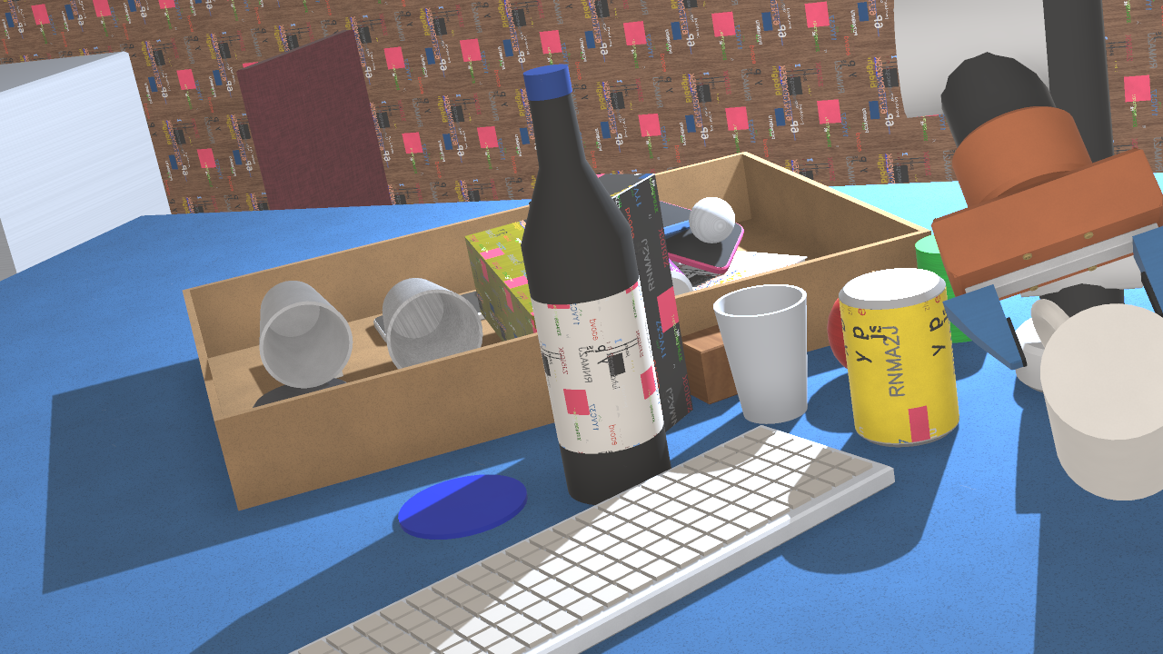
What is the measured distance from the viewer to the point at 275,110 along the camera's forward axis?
12.707 ft

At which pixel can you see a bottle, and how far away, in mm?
(588,309), 1061 mm

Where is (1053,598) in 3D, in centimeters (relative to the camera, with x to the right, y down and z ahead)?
(26.6, 15.3, 89.7)

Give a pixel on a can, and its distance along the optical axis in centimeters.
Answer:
(899, 357), 108.8 centimeters

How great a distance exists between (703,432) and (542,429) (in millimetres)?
137

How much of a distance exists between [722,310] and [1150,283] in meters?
0.397

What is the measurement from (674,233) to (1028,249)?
2.040 ft

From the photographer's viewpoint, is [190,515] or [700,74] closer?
[190,515]

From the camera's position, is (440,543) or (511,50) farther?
(511,50)

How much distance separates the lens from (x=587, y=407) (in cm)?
108.5

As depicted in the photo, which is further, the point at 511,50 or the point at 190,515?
the point at 511,50

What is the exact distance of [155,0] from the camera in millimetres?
5559

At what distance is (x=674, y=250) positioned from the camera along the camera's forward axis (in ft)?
4.840

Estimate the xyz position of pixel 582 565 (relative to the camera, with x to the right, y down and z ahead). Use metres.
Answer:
(0.001, 0.149, 0.995)

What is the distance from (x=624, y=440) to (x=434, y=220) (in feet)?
2.969

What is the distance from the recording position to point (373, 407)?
1221 mm

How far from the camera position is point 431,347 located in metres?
1.449

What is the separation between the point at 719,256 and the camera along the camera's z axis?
1.474 metres

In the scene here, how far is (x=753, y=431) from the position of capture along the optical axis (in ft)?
3.748
